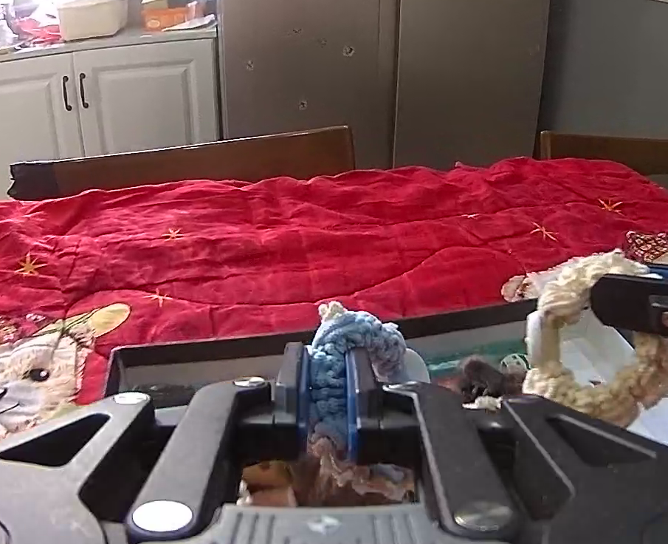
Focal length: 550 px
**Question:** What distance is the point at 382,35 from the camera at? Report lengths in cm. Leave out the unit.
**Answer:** 130.9

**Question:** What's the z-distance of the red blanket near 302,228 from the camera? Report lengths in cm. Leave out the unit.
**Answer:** 48.5

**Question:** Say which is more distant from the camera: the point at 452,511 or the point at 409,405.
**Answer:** point at 409,405

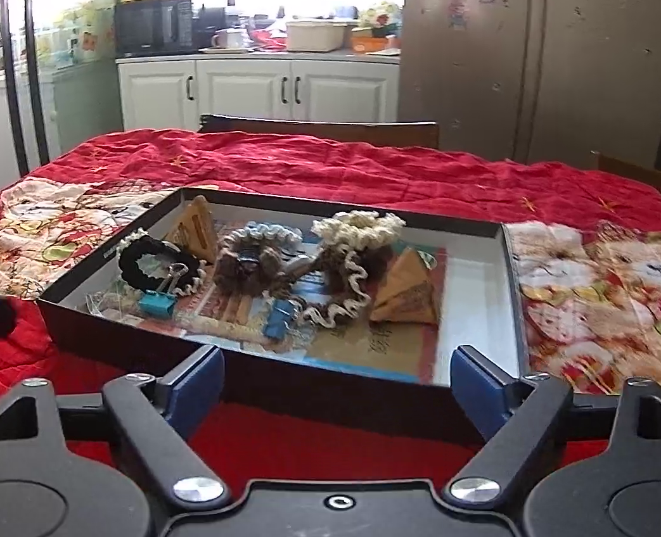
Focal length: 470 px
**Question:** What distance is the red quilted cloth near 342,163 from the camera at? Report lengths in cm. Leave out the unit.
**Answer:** 63.1

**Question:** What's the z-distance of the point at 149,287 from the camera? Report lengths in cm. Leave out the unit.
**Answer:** 34.7

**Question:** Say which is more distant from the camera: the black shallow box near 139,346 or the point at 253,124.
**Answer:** point at 253,124

